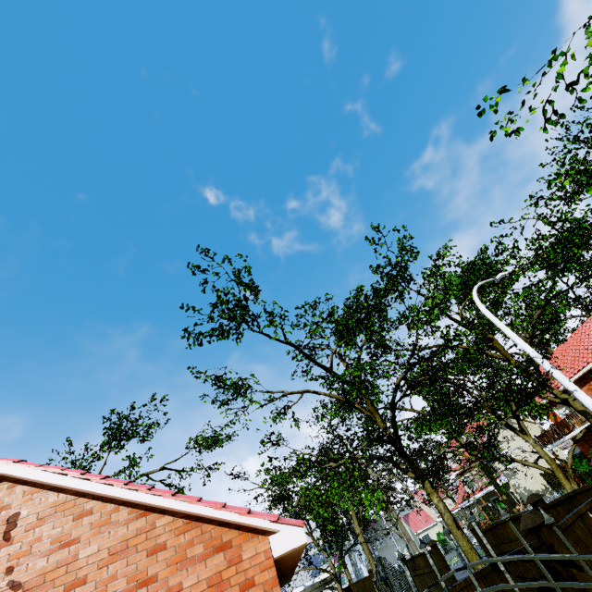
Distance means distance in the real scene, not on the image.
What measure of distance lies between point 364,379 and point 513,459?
35.2ft

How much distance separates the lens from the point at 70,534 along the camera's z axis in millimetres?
5324

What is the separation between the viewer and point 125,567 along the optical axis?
5035 millimetres

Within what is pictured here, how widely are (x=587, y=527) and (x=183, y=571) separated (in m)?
5.92

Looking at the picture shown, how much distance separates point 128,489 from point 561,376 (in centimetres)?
1116

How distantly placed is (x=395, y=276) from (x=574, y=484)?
33.2 ft

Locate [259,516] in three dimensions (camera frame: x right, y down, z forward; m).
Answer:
(-0.66, 4.01, 5.38)

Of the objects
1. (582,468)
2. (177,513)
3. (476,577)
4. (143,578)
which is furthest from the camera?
(582,468)

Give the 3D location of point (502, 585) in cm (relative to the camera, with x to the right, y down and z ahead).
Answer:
(139, 195, 199)

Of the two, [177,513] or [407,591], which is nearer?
[177,513]

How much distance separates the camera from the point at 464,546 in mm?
12531

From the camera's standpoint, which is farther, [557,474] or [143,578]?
[557,474]

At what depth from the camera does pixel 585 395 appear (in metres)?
8.00

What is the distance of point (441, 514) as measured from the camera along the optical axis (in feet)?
44.0

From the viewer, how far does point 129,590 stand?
484 centimetres

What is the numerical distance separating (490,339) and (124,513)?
2079cm

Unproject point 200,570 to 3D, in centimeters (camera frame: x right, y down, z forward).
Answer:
(-163, 468, 505)

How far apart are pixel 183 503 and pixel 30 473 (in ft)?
10.1

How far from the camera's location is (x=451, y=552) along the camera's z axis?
36.8 metres

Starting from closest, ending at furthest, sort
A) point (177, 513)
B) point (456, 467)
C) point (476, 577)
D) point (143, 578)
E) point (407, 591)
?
point (476, 577) → point (143, 578) → point (177, 513) → point (407, 591) → point (456, 467)

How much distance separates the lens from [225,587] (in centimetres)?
491

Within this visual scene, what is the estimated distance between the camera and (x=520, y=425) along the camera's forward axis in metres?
9.50
